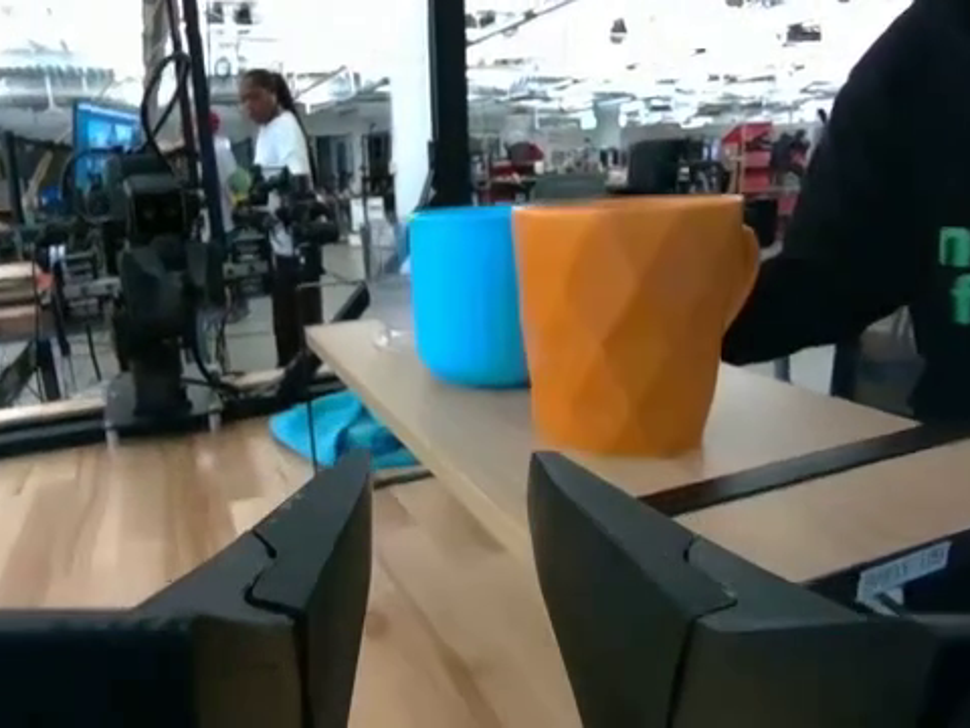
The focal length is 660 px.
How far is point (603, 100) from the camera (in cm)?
482.5
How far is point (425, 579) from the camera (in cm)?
44.9
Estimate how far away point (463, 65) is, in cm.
71.7
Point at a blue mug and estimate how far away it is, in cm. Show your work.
Position in the image: (463, 294)
Edges: (456, 207), (472, 384)
Size in pixels = sqrt((472 - 456)^2 + (384 - 207)^2) = 178 px
Actual size ≈ 9.2 cm
Depth = focal length * actual size / size in pixels = 660 * 9.2 / 178 = 34.1 cm
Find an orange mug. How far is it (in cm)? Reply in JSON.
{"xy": [629, 314], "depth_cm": 23.8}
